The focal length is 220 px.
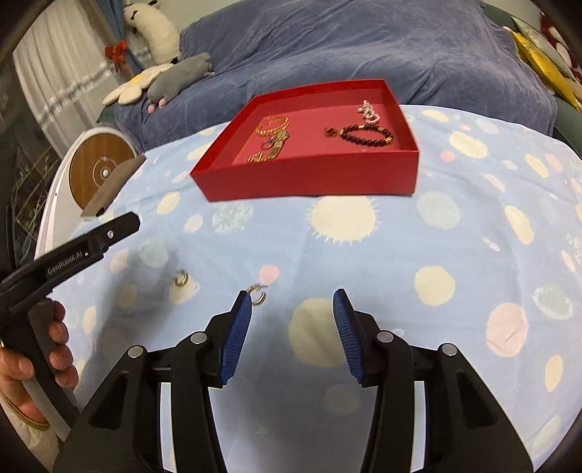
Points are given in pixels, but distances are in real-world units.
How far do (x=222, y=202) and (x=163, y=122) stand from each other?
99.1 centimetres

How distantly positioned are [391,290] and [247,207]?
168 mm

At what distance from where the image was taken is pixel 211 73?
40.46 inches

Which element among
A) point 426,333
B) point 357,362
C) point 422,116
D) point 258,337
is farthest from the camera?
point 422,116

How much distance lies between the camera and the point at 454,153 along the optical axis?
0.217 m

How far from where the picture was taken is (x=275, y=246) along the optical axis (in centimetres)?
20.3

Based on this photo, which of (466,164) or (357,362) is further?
(466,164)

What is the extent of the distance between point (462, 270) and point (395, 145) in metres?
0.174

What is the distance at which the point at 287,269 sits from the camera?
0.186 metres

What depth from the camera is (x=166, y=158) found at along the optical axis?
41.1 centimetres

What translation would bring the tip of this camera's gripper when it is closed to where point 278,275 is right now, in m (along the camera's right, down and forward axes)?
(-0.011, -0.004, 0.055)

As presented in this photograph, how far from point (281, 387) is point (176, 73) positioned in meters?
1.372

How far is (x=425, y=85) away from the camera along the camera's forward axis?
0.537 m

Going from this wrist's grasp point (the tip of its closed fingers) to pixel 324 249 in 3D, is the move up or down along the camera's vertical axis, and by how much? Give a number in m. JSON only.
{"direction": "up", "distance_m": 0.025}

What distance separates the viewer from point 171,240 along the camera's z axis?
0.248 metres

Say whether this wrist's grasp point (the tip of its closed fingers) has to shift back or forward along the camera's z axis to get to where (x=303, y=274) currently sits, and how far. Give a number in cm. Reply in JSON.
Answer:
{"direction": "forward", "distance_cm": 5.0}

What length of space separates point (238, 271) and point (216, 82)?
100.1 cm

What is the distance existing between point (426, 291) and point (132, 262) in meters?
0.332

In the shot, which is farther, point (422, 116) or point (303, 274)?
point (422, 116)

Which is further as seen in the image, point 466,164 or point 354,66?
point 354,66

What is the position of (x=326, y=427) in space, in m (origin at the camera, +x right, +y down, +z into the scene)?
(0.023, 0.124, 0.105)

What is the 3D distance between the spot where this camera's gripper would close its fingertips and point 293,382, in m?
0.063

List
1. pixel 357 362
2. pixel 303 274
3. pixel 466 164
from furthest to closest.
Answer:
1. pixel 466 164
2. pixel 303 274
3. pixel 357 362

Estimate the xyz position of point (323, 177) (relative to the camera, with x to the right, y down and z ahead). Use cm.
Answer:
(3.0, -5.5, 20.3)

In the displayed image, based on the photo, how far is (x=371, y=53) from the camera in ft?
1.964

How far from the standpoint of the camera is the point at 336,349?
13.7 cm

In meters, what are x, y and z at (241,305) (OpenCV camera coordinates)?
(-0.024, 0.033, 0.102)
